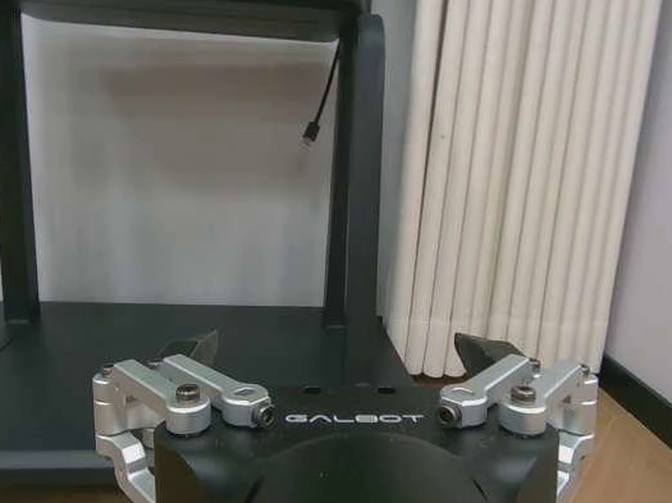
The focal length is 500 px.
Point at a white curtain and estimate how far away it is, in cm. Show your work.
Position in the image: (524, 135)
Opposite edges: (406, 132), (635, 155)
Apparent size = √((635 - 406)² + (155 - 132)²) = 230 px
Physical size ≈ 37.2 cm
Depth = focal length · physical size / apparent size = 500 · 37.2 / 230 = 80.9 cm
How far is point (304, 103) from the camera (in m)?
0.897
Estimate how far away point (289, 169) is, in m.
0.925
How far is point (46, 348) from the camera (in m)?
0.740
